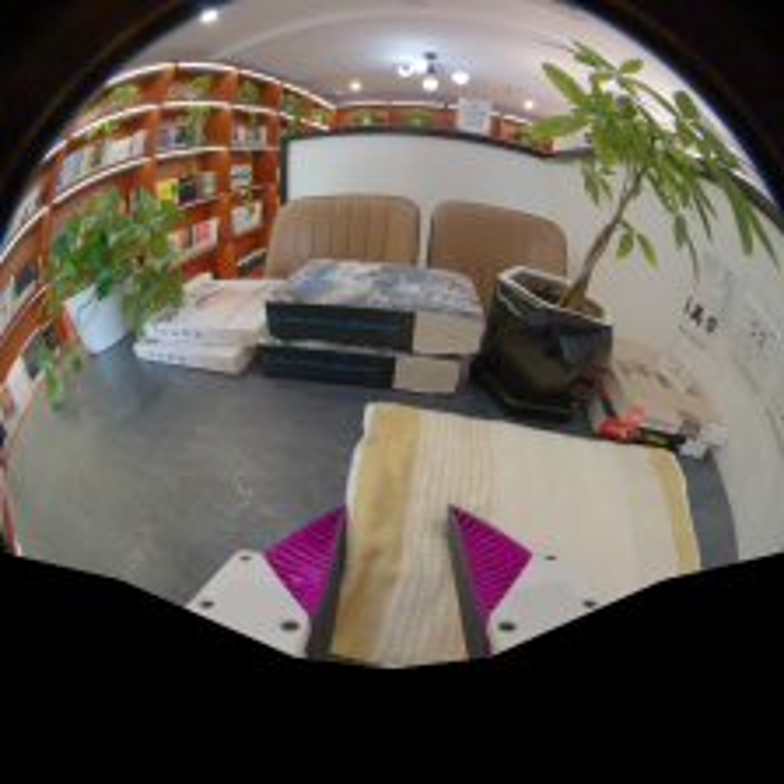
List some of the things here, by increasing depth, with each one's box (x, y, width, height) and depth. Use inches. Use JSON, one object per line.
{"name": "cream striped towel", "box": [332, 402, 368, 263], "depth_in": 7.2}
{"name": "black plant pot", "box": [472, 266, 140, 154], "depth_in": 9.3}
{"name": "white book", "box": [133, 336, 123, 38], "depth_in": 11.8}
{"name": "white book", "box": [144, 273, 136, 73], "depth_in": 12.8}
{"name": "brown leather chair", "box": [266, 196, 154, 84], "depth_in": 27.3}
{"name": "brown leather chair", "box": [427, 203, 140, 101], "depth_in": 28.1}

